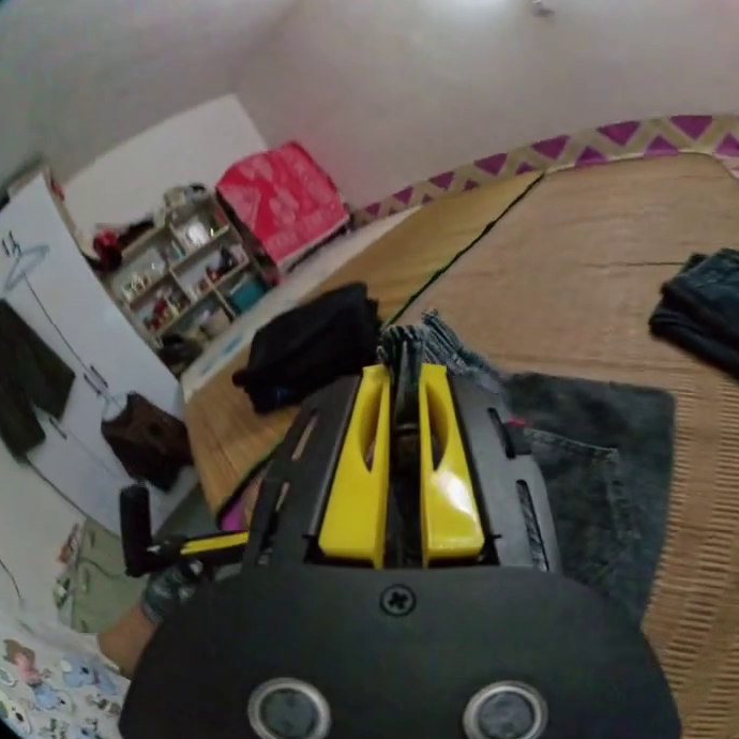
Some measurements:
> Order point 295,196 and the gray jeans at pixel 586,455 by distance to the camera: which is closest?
gray jeans at pixel 586,455
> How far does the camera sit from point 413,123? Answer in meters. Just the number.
1.758
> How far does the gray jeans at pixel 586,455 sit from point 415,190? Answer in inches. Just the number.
98.4
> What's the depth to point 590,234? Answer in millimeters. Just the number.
609
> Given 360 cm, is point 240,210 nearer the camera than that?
yes
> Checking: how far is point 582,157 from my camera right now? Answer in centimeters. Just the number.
119.2
